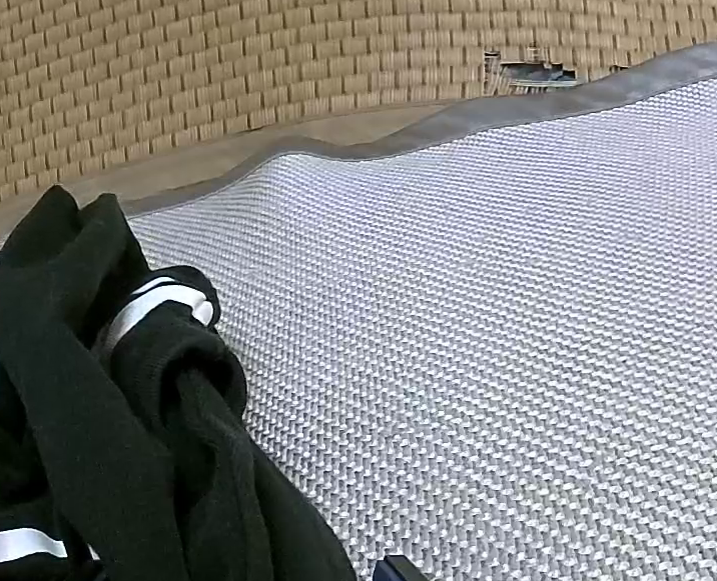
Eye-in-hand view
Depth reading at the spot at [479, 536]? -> Maybe 16.9cm.
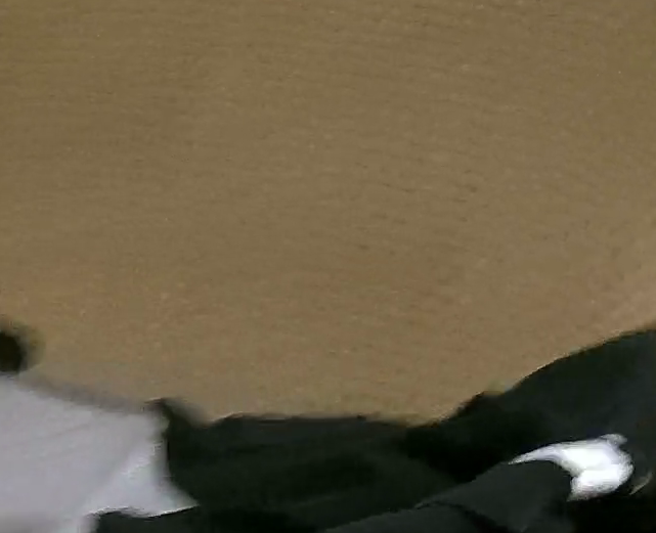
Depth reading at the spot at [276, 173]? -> Maybe 52.1cm.
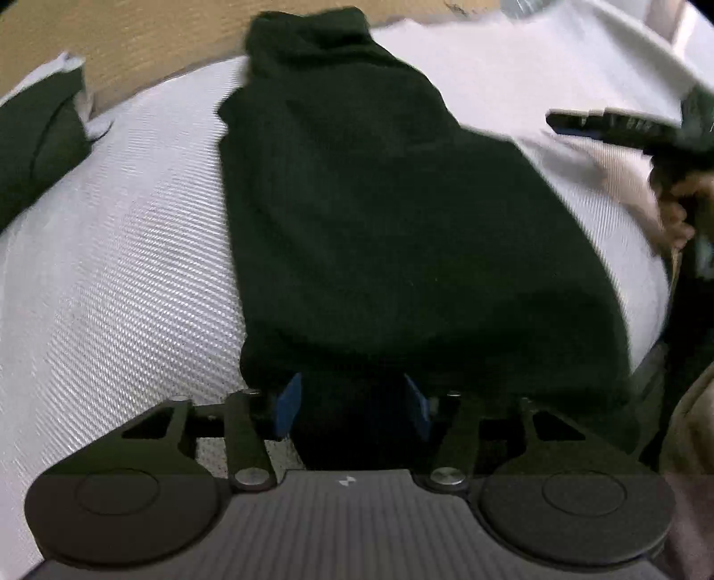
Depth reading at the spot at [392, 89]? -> Maybe 23.8cm.
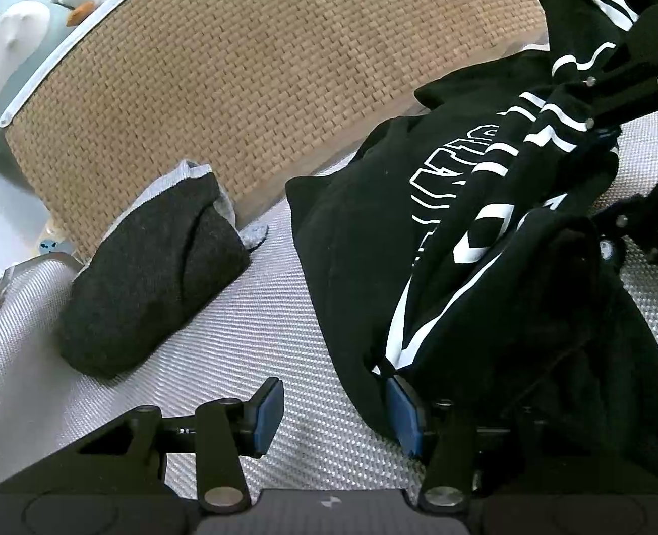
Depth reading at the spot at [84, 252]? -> Maybe 49.2cm.
